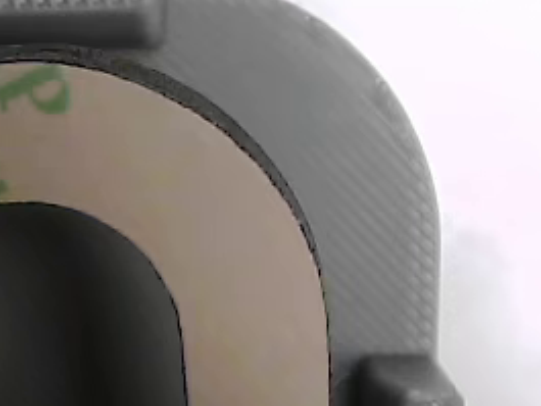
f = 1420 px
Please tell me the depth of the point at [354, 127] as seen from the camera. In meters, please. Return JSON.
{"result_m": 0.160}
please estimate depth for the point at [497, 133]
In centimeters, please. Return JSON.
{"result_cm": 21.4}
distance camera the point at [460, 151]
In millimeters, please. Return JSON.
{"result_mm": 214}
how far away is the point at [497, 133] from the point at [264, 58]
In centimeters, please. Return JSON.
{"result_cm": 6.5}
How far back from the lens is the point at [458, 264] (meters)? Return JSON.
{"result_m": 0.215}
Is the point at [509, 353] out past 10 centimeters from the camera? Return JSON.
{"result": true}
